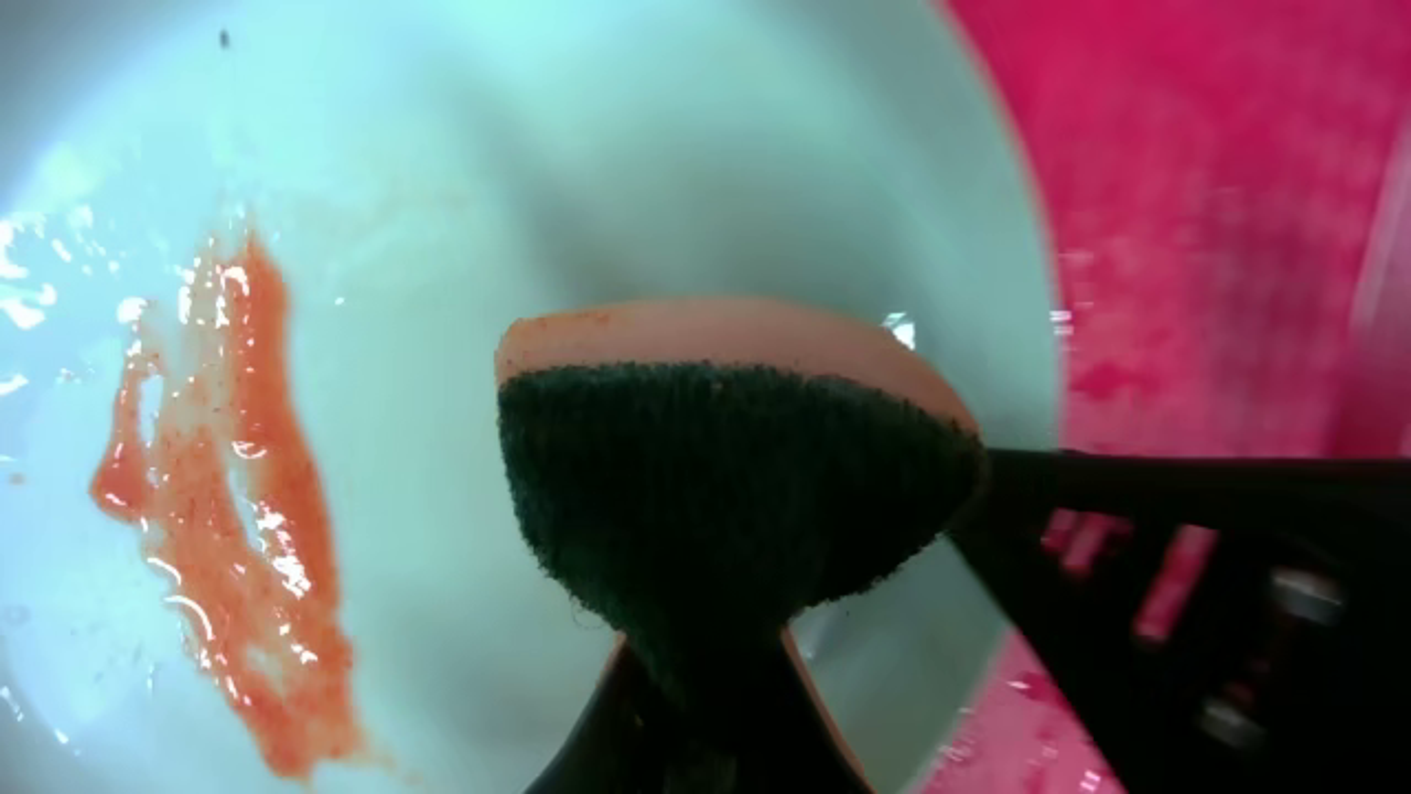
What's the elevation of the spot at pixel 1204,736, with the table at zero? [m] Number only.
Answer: 0.060
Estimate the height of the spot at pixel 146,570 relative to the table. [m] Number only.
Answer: 0.000
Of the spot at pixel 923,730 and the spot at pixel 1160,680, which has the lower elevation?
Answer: spot at pixel 923,730
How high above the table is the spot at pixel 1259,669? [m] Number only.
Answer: 0.064
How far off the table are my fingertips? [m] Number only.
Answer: 0.036
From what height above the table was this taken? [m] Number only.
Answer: 0.116
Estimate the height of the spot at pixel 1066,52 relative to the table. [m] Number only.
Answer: 0.000
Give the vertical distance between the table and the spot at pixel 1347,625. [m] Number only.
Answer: 0.072
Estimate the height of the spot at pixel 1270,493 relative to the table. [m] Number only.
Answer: 0.061
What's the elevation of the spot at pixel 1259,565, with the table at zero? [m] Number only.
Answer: 0.061
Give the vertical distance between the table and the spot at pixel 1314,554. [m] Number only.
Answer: 0.067
